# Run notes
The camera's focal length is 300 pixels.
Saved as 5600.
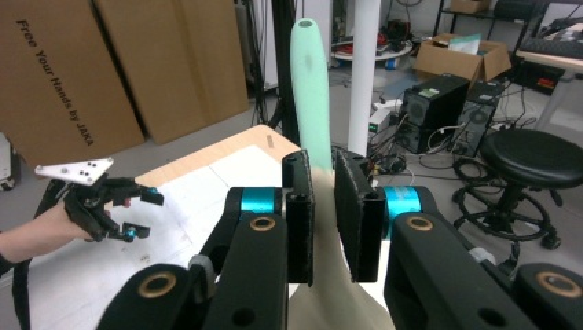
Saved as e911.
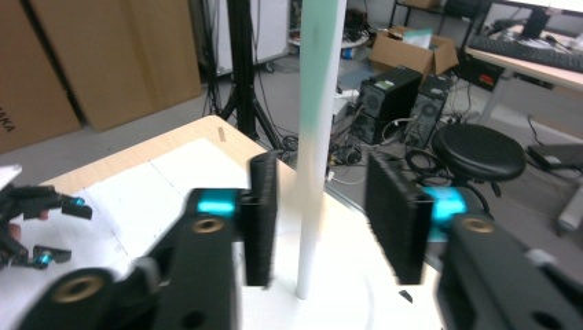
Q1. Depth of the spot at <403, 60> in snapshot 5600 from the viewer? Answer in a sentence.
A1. The image puts the spot at <403, 60> in snapshot 5600 at a depth of 3.07 m.

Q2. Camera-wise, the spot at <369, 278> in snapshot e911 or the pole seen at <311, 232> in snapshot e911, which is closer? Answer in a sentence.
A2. Measured from the camera, the closer of the spot at <369, 278> in snapshot e911 and the pole seen at <311, 232> in snapshot e911 is the pole seen at <311, 232> in snapshot e911.

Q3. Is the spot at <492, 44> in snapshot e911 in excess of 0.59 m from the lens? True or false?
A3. true

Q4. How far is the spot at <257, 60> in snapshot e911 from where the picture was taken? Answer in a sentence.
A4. The spot at <257, 60> in snapshot e911 appears at a camera distance of 2.46 m.

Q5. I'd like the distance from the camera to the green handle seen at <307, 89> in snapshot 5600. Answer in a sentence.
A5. The estimated depth of the green handle seen at <307, 89> in snapshot 5600 from the camera is 0.15 m.

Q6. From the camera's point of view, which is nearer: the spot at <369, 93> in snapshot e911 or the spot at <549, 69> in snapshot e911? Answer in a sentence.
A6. For the spot at <369, 93> in snapshot e911 versus the spot at <549, 69> in snapshot e911, closer to the camera is the spot at <549, 69> in snapshot e911.

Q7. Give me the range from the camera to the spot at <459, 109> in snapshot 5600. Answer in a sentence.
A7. From where the picture was taken, the spot at <459, 109> in snapshot 5600 is about 1.70 m away.

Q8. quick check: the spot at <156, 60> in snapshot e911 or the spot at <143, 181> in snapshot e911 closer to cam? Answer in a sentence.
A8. Between the spot at <143, 181> in snapshot e911 and the spot at <156, 60> in snapshot e911, the nearer to the camera turns out to be the spot at <143, 181> in snapshot e911.

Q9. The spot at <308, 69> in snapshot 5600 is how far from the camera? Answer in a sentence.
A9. The distance from the camera to the spot at <308, 69> in snapshot 5600 comes out to 0.15 m.

